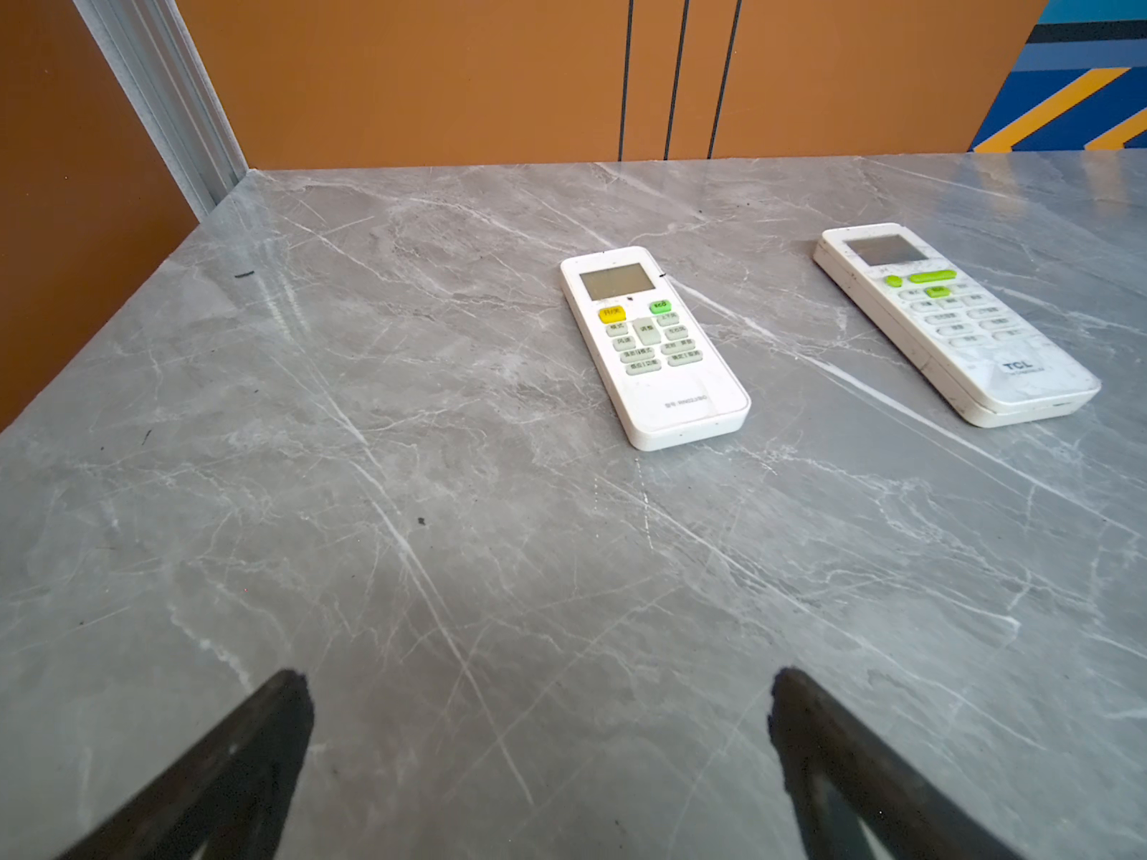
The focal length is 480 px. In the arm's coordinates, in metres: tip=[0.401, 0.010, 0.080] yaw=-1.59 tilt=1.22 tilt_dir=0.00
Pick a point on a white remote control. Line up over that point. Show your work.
White remote control: pixel (996, 368)
Spot straight below the gripper: (546, 770)
Gap right in the picture: about 0.203 m
Gap up in the picture: about 0.133 m
Picture right, in the arm's axes = (cos(yaw), sin(yaw)) = (cos(-1.59), sin(-1.59)) = (-0.019, -1.000)
Picture up, in the arm's axes = (-sin(yaw), cos(yaw)) = (1.000, -0.019)
Move = gap right * picture right + gap up * picture up = 0.203 * (-0.019, -1.000) + 0.133 * (1.000, -0.019) = (0.129, -0.206) m
New position = tip + move = (0.401, 0.010) + (0.129, -0.206) = (0.530, -0.196) m
Length of the move = sqrt(0.129^2 + (-0.206)^2) = 0.243 m
Lined up to begin with (within 0.02 m)? 0.243 >= 0.02, so no
